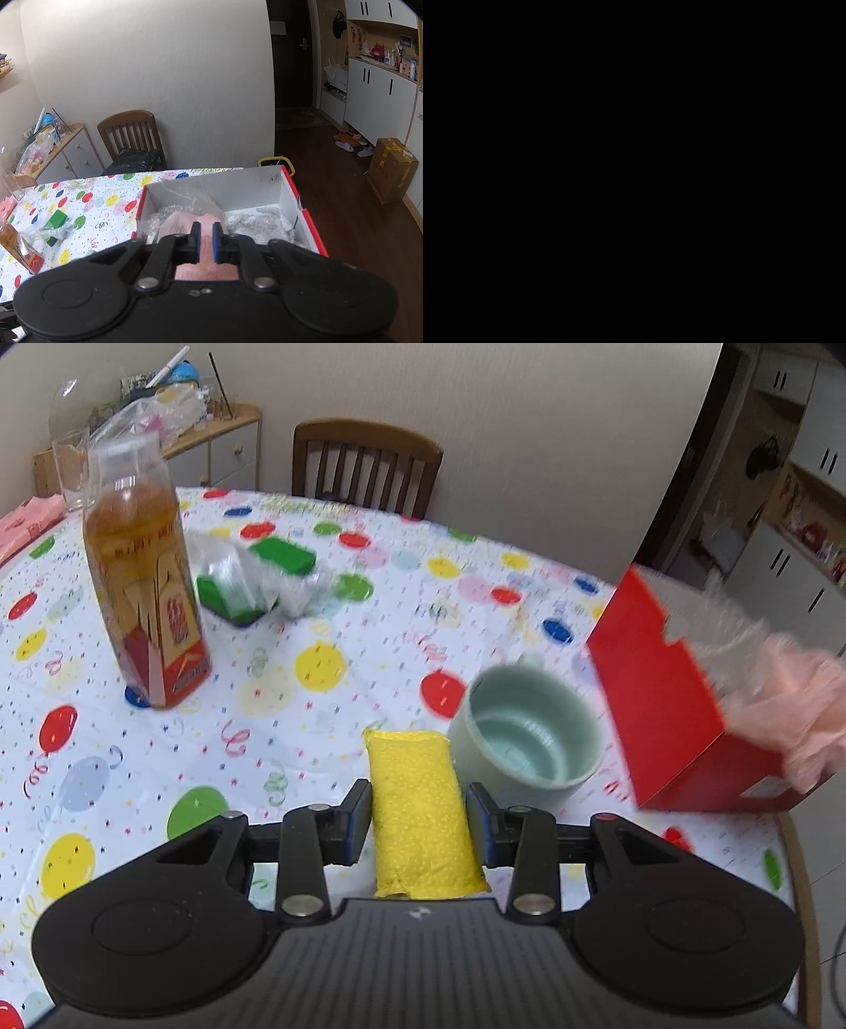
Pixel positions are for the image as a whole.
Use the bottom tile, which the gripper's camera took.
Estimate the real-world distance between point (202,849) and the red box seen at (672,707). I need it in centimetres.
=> ~30 cm
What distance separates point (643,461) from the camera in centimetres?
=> ~92 cm
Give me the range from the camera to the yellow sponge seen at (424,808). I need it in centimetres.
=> ~14 cm
